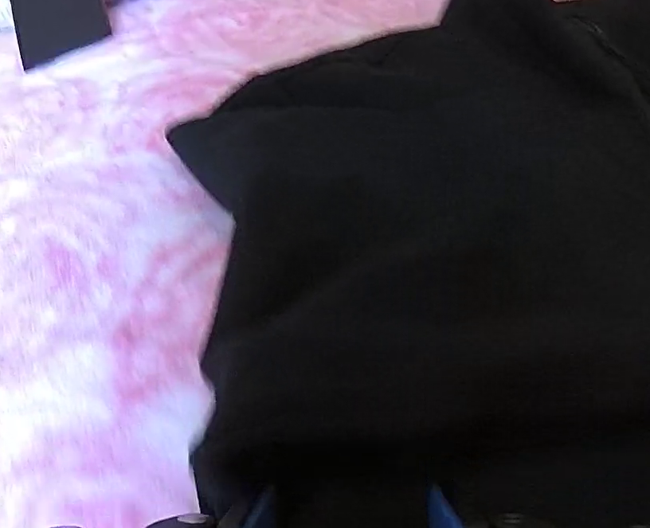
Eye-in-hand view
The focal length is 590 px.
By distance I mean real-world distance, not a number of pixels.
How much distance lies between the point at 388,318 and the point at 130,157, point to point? about 15.5 cm
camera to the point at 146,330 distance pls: about 19.8 cm
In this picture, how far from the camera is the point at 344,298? about 17.2 cm
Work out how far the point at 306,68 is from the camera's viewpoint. about 26.2 cm
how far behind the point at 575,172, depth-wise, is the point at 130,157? about 4.5 cm
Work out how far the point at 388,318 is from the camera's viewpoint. about 16.6 cm
